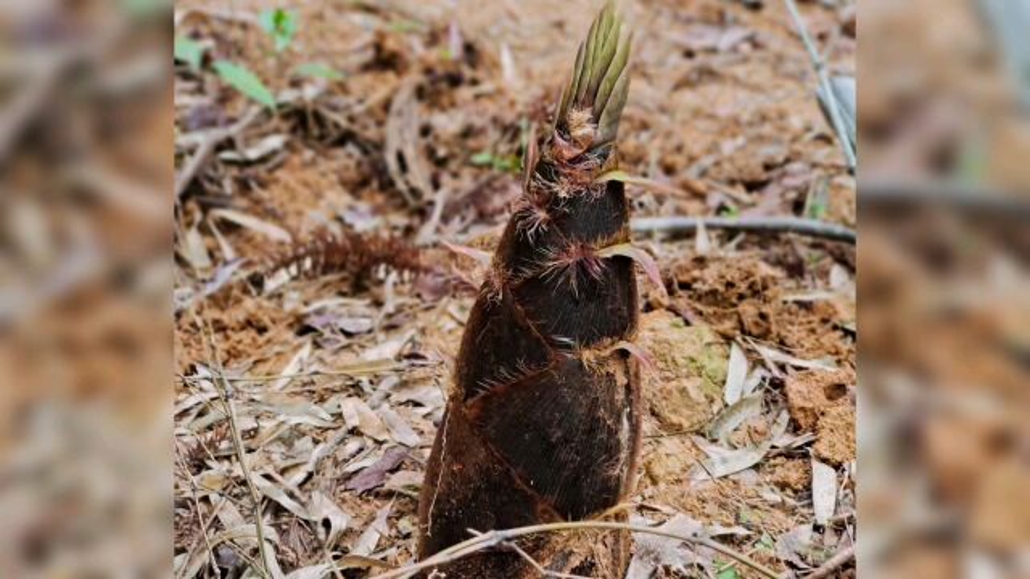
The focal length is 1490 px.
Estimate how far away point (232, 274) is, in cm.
103.8
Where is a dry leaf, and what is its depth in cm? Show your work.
Pixel: (253, 224)
Opposite edges: (213, 209), (292, 238)
Size in the image = √((292 - 213)² + (238 - 209)²) = 84 px
Real size ≈ 6.2 cm
Distance = focal length × real size / size in the image = 1490 × 6.2 / 84 = 110.0 cm
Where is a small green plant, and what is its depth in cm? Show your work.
Pixel: (245, 82)
Opposite edges: (214, 63), (274, 103)
Size in the image = √((274 - 214)² + (103 - 63)²) = 72 px
Real size ≈ 5.6 cm
Distance = focal length × real size / size in the image = 1490 × 5.6 / 72 = 115.9 cm
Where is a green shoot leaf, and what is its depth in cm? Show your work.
Pixel: (639, 259)
Opposite edges: (607, 246), (667, 291)
Size in the image = √((667 - 607)² + (291 - 246)²) = 75 px
Real size ≈ 3.2 cm
Distance = focal length × real size / size in the image = 1490 × 3.2 / 75 = 63.6 cm
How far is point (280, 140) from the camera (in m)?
1.181
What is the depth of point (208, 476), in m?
0.778
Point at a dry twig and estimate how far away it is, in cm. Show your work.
Pixel: (745, 225)
Opposite edges: (631, 222), (856, 235)
Size in the image = √((856 - 631)² + (235 - 222)²) = 225 px
Real size ≈ 15.7 cm
Distance = focal length × real size / size in the image = 1490 × 15.7 / 225 = 104.0 cm
